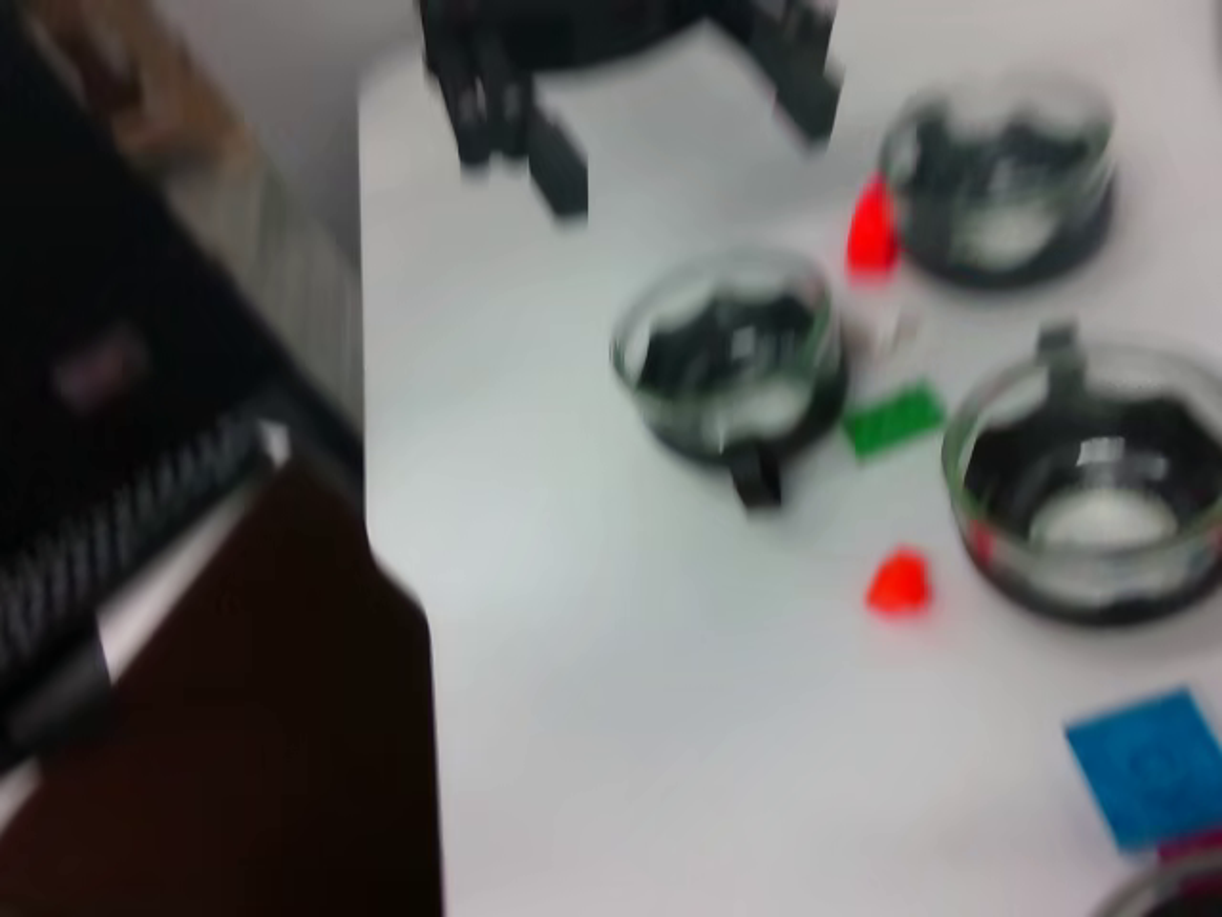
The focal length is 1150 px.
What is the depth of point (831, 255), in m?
0.472
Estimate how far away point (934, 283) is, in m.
0.438
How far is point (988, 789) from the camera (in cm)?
31.1
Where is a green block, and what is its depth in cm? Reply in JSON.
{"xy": [884, 425], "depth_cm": 40.3}
